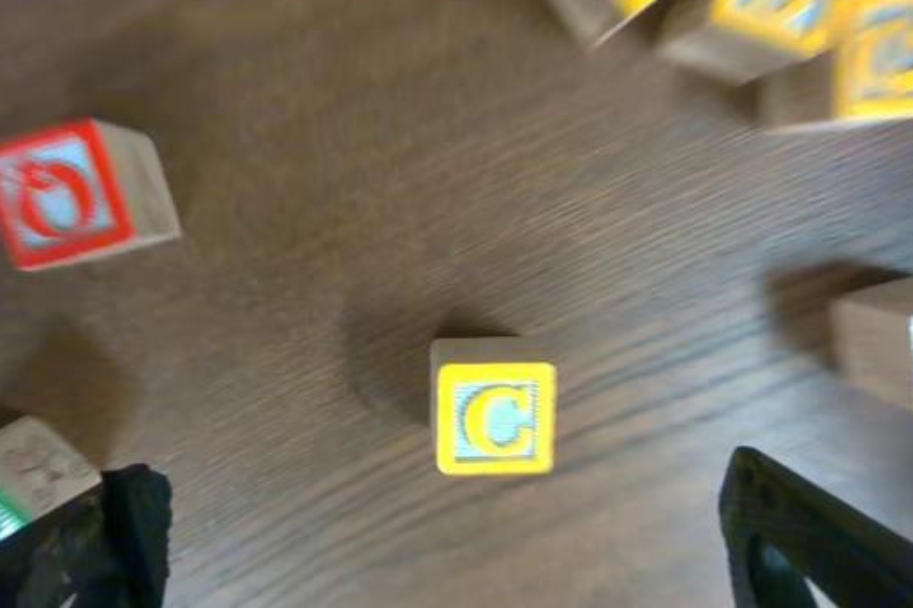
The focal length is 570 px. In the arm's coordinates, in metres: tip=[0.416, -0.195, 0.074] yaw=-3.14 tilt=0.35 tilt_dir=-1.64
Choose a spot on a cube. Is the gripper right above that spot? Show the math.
Cube: pixel (910, 323)
Going straight down, the gripper lands at: (416, 371)
Error right in the image ≈ 0.132 m
Error up in the image ≈ 0.021 m
Image right, in the arm's axes = (cos(yaw), sin(yaw)) = (cos(-3.14), sin(-3.14)) = (-1.000, -0.002)
Image up, in the arm's axes = (-sin(yaw), cos(yaw)) = (0.002, -1.000)
Move = error right × image right + error up × image up = 0.132 × (-1.000, -0.002) + 0.021 × (0.002, -1.000) = (-0.132, -0.021) m
New position = tip + move = (0.416, -0.195) + (-0.132, -0.021) = (0.284, -0.216) m
Length of the move = √((-0.132)² + (-0.021)²) = 0.134 m
Lined up (within 0.02 m)? 0.134 ≥ 0.02, so no
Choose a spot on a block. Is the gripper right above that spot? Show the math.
Block: pixel (76, 185)
Going straight down, the gripper lands at: (416, 371)
Error right in the image ≈ -0.082 m
Error up in the image ≈ 0.053 m
Image right, in the arm's axes = (cos(yaw), sin(yaw)) = (cos(-3.14), sin(-3.14)) = (-1.000, -0.002)
Image up, in the arm's axes = (-sin(yaw), cos(yaw)) = (0.002, -1.000)
Move = error right × image right + error up × image up = -0.082 × (-1.000, -0.002) + 0.053 × (0.002, -1.000) = (0.082, -0.053) m
New position = tip + move = (0.416, -0.195) + (0.082, -0.053) = (0.498, -0.248) m
Length of the move = √(0.082² + (-0.053)²) = 0.098 m
Lined up (within 0.02 m)? 0.098 ≥ 0.02, so no
